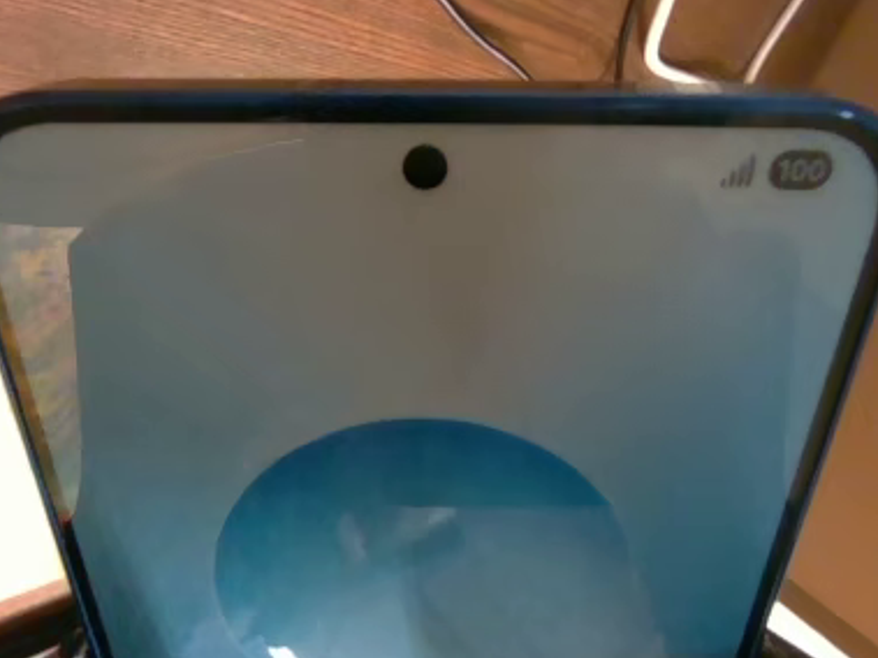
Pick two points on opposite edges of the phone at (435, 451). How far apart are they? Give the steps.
Real size ≈ 7.6 cm
Edges: (31, 451), (823, 451)
Apparent size = 823 − 31 = 792 px
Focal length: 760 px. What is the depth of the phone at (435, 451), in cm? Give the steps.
Depth = focal length × real size / apparent size = 760 × 7.6 / 792 = 7.3 cm
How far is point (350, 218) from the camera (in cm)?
6.2
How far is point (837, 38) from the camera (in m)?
0.730
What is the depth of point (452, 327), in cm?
6.6
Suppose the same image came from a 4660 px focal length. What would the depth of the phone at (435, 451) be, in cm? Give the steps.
Depth = focal length × real size / apparent size = 4660 × 7.6 / 792 = 44.7 cm
